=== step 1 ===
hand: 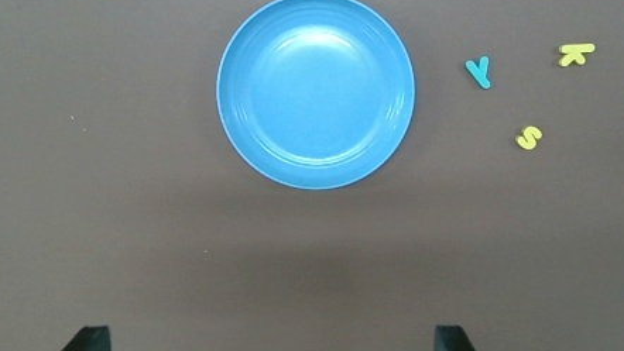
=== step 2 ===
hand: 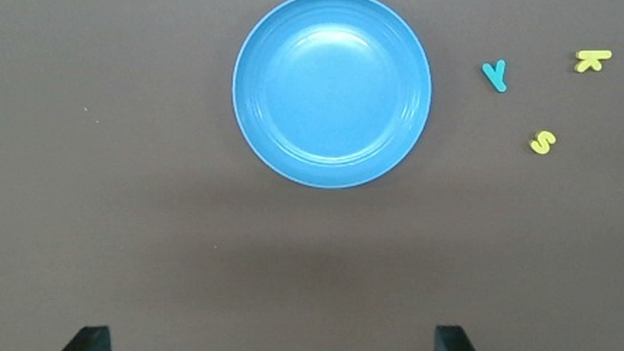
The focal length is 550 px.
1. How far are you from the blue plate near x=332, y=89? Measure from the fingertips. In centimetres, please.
41.4 cm
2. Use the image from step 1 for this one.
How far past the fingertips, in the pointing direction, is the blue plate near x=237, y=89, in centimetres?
40.0 cm
